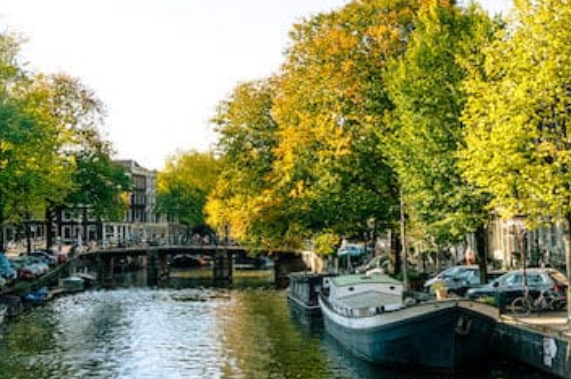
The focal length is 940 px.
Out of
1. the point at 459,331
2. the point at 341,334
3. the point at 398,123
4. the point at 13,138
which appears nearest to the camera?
the point at 459,331

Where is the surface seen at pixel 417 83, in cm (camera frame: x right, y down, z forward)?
(726, -592, 5249)

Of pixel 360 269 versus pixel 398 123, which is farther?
pixel 360 269

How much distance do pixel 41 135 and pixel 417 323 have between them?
153 ft

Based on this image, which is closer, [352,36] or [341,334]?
[341,334]

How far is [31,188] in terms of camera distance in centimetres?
7457

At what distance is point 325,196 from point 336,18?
1209cm

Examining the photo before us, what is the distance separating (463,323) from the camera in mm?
38119

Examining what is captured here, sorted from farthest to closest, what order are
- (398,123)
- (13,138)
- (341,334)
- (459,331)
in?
(13,138), (398,123), (341,334), (459,331)

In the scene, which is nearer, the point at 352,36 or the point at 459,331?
the point at 459,331

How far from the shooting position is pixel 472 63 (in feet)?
159

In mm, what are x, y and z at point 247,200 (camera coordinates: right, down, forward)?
(-3061, 789, 74741)

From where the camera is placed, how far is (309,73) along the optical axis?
6452 cm

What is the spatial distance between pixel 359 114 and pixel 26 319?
82.2 feet

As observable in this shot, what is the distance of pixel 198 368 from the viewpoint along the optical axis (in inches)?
1567

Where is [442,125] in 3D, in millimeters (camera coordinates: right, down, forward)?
(8363, -3514, 51531)

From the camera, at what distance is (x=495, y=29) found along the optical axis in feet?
156

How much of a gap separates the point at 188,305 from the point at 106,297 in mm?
11726

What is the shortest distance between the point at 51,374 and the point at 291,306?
31723 mm

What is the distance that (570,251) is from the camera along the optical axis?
38.9 m

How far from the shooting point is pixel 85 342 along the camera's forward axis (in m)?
48.3

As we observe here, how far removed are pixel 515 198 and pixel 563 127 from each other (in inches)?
142

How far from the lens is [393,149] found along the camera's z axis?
2131 inches
